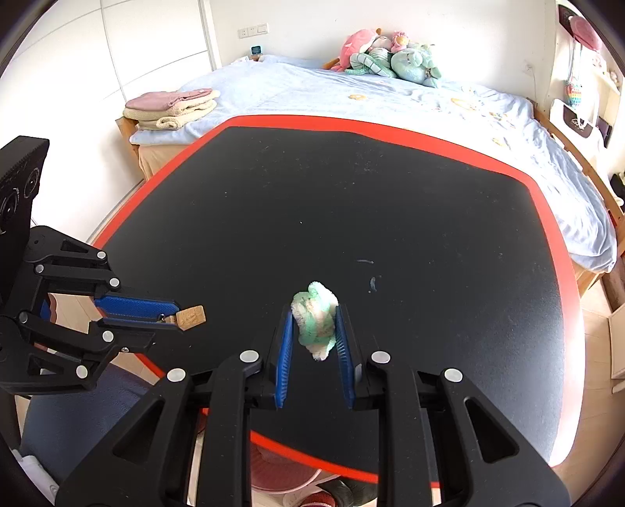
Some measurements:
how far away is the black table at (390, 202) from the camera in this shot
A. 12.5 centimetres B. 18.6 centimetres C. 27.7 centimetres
C
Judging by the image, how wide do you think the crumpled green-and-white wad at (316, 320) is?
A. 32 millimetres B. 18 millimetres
B
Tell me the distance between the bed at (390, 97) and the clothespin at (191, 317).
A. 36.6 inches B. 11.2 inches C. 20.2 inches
A
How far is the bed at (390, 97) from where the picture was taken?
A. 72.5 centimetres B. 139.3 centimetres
A
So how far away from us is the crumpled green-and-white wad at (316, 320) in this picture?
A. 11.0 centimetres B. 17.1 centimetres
A
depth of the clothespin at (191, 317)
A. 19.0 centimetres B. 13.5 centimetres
B
